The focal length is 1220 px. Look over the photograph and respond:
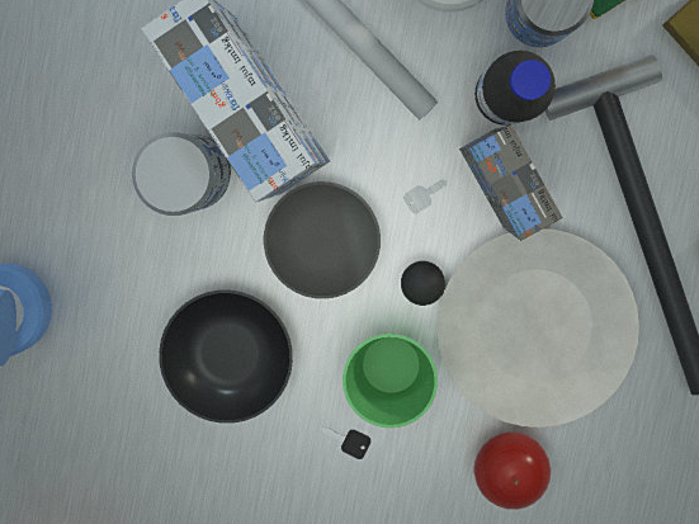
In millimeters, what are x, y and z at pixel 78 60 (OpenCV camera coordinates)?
(-264, -196, 1185)

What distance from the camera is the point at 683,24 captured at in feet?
3.70

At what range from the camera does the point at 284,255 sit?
118.3cm

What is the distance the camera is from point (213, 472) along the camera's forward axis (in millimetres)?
1216

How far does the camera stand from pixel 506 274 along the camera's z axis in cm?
118.0

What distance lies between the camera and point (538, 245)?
3.825ft

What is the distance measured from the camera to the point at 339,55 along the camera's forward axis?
1.17 meters

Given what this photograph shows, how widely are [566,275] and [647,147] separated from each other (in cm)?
14.4

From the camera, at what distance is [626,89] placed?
1.14 meters

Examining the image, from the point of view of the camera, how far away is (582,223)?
1177 millimetres

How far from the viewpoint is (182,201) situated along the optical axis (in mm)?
1082

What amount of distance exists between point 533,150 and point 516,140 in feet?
0.61

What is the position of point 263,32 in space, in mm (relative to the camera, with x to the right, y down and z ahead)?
(-83, -221, 1175)

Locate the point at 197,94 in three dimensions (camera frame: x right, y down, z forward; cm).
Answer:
(-12.1, -13.4, 97.3)

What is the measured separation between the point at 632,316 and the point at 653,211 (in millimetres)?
102
